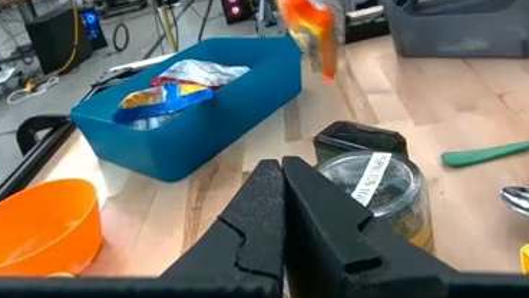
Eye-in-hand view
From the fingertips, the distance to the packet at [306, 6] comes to 35.0 cm.
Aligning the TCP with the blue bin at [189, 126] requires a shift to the left.
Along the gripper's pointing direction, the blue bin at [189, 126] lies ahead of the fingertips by 34.0 cm.
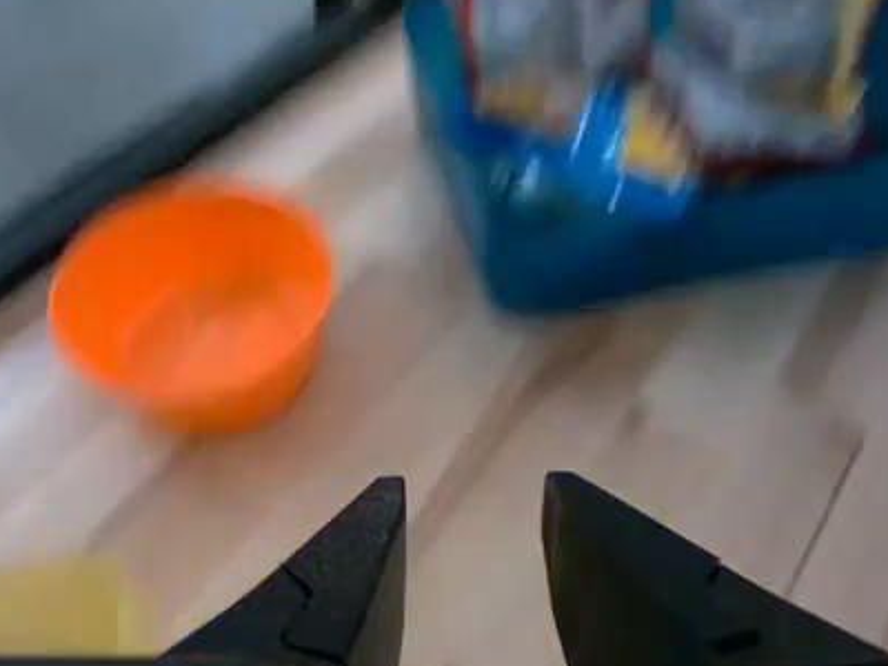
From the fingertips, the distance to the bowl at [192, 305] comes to 26.5 cm.
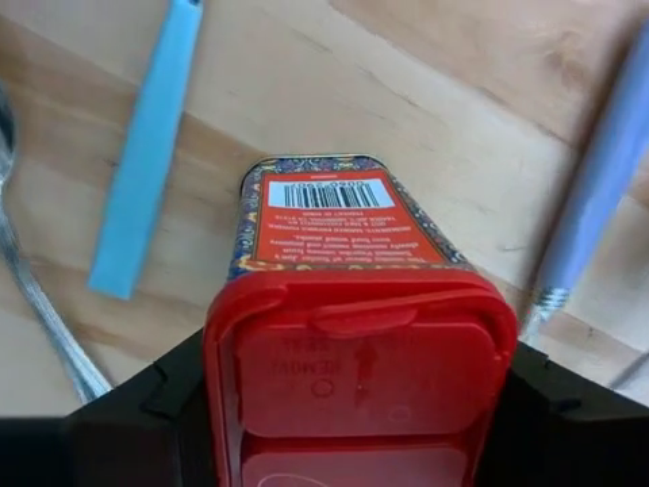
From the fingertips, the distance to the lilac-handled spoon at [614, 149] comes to 9.8 cm.
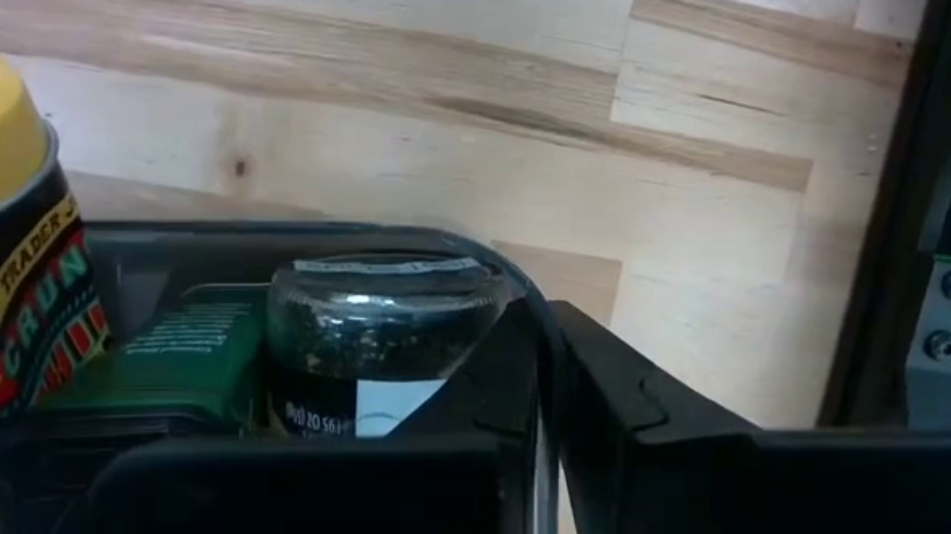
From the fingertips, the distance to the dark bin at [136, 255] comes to 13.1 cm.
